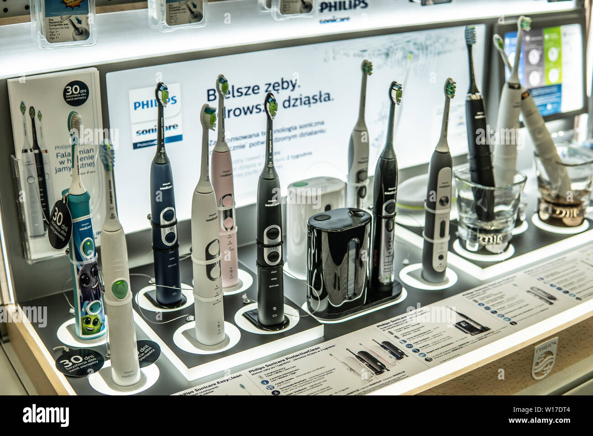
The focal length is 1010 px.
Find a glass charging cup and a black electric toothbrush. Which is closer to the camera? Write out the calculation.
Glass charging cup: pixel (486, 211), depth ~ 122.5 cm
Black electric toothbrush: pixel (270, 233), depth ~ 103.0 cm
Compare the depths: 103.0 < 122.5
Closer to the camera: black electric toothbrush
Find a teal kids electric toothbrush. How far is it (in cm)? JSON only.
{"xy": [83, 247], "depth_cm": 103.5}
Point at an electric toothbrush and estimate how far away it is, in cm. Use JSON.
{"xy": [117, 283], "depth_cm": 94.9}
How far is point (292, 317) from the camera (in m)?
1.092
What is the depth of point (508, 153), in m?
1.294
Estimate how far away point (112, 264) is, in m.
0.943
